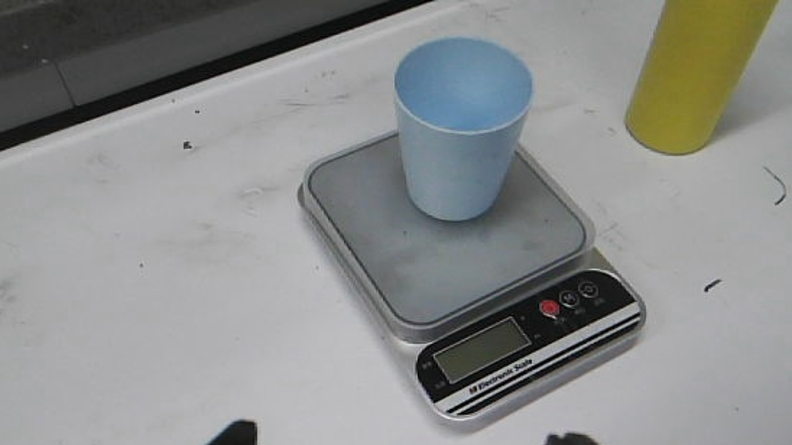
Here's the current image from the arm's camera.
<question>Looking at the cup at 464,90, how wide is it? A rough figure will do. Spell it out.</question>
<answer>Sixty-four millimetres.</answer>
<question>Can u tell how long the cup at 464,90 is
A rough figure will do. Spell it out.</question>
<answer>One hundred one millimetres.</answer>
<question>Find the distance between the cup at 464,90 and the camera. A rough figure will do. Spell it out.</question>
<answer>Four hundred fourteen millimetres.</answer>
